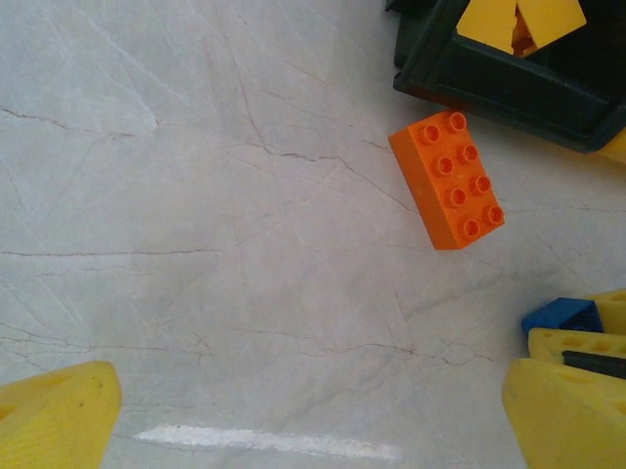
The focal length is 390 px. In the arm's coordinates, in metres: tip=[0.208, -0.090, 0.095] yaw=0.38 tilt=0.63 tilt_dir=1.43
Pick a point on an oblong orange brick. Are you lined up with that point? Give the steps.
Oblong orange brick: pixel (447, 180)
Where the gripper would land, going straight down: (247, 331)
Gap right in the image ~ 0.089 m
Gap up in the image ~ 0.068 m
Image right, in the arm's axes = (cos(yaw), sin(yaw)) = (cos(0.38), sin(0.38)) = (0.929, 0.371)
Image up, in the arm's axes = (-sin(yaw), cos(yaw)) = (-0.371, 0.929)
Move = gap right * image right + gap up * image up = 0.089 * (0.929, 0.371) + 0.068 * (-0.371, 0.929) = (0.057, 0.096) m
Goal = tip + move = (0.208, -0.090) + (0.057, 0.096) = (0.265, 0.006) m
Length of the move = sqrt(0.057**2 + 0.096**2) = 0.112 m
Lined up (within 0.02 m)? 0.112 >= 0.02, so no
